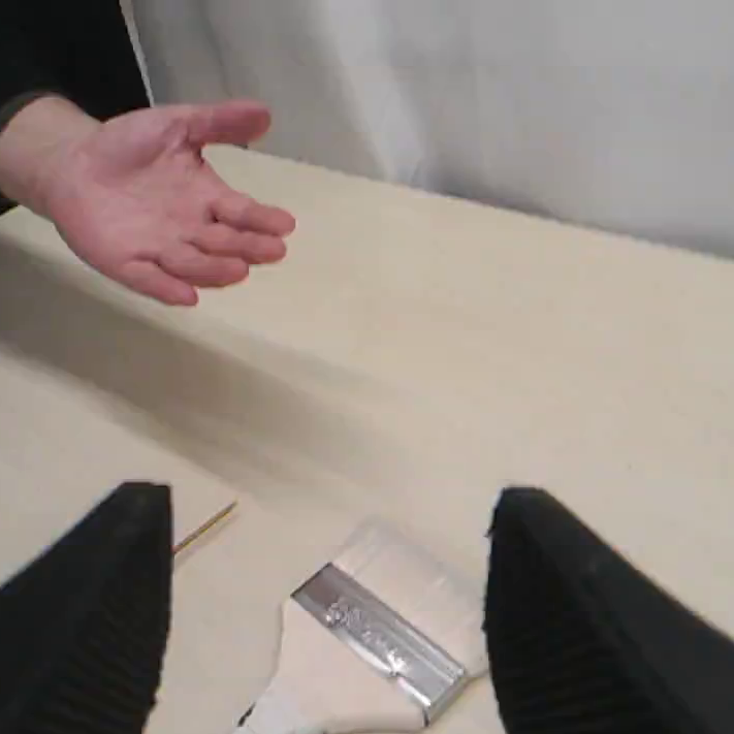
the paintbrush at 377,629 depth estimate (m): 0.46
the paintbrush at 377,629 up/down offset (gripper frame) (m; use signs: + is down): 0.23
L/R of the paintbrush at 377,629 w.r.t. gripper: right
